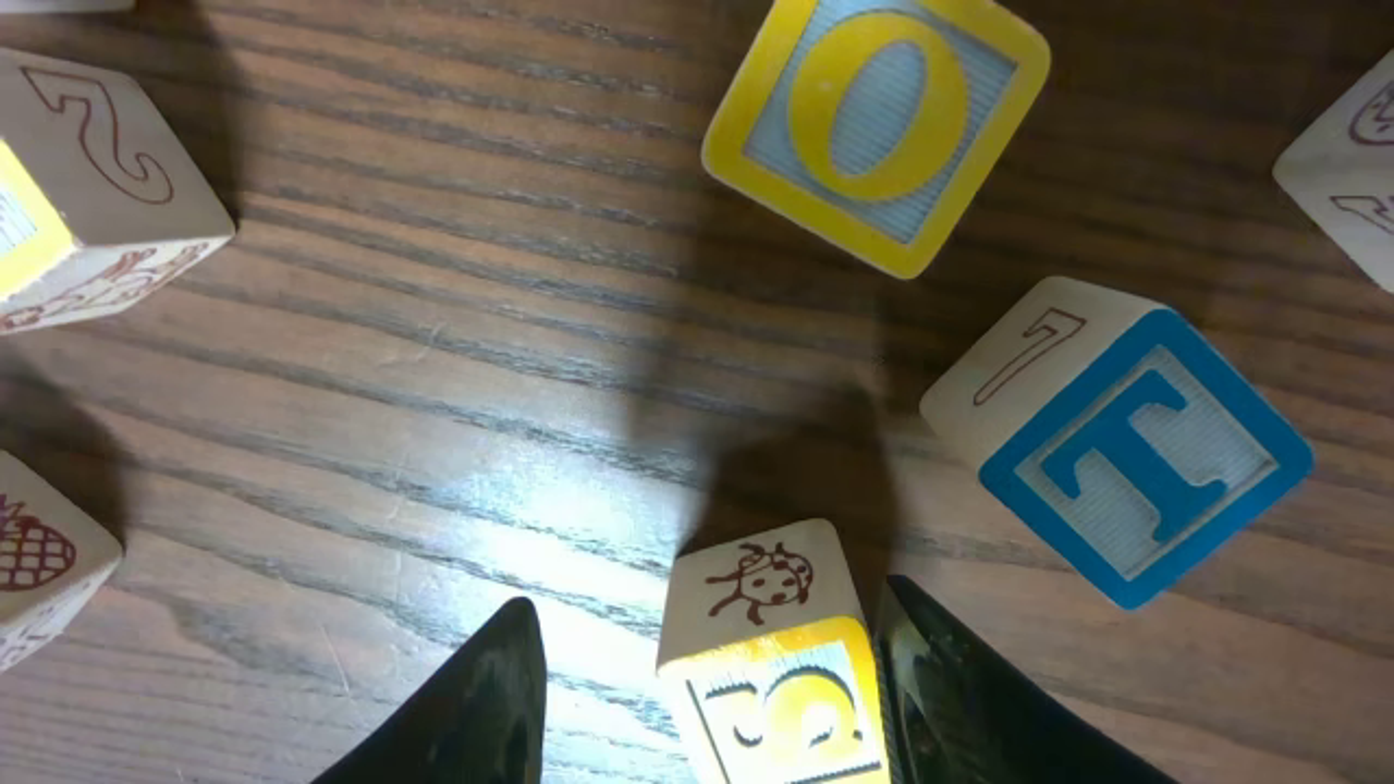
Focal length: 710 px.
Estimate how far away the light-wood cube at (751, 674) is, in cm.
9.9
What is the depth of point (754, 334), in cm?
11.6
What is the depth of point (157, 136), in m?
0.109
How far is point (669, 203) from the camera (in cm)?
11.2
